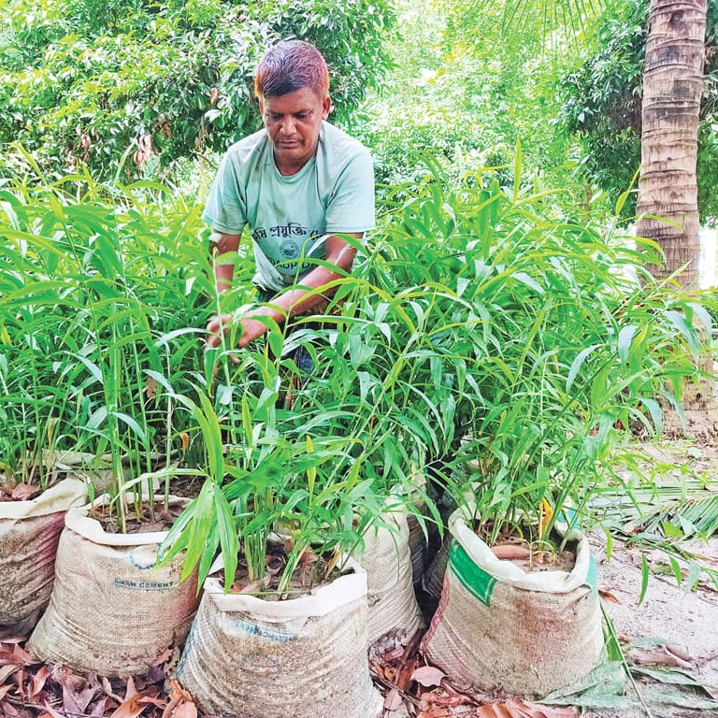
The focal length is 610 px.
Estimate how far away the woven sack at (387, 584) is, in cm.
128.1
